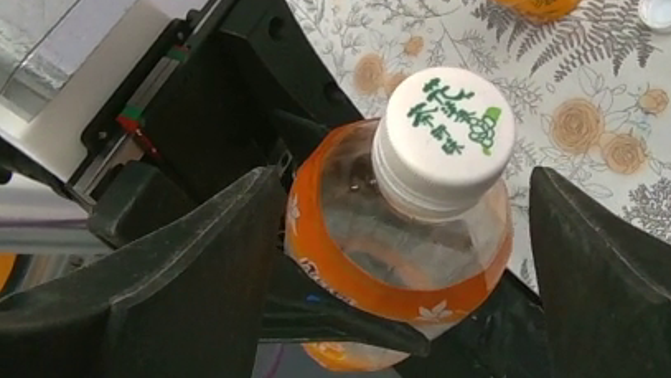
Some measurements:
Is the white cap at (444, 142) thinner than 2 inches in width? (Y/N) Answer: Y
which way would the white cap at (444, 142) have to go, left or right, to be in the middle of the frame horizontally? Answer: left
